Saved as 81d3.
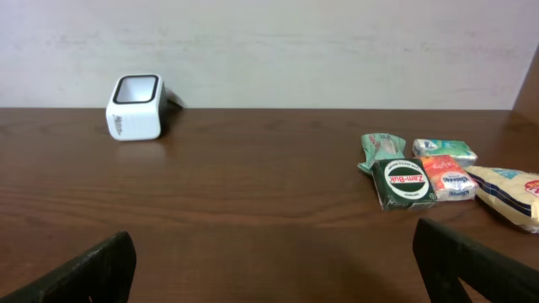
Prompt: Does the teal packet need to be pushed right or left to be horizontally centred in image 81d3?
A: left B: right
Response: A

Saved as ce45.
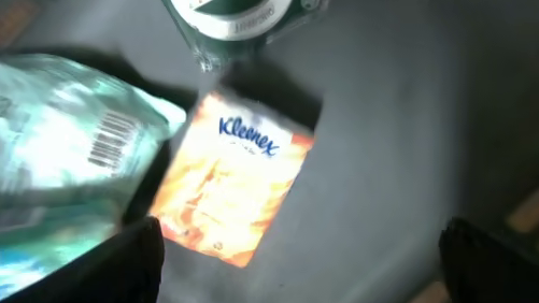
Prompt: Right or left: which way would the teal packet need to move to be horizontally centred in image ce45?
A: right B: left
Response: A

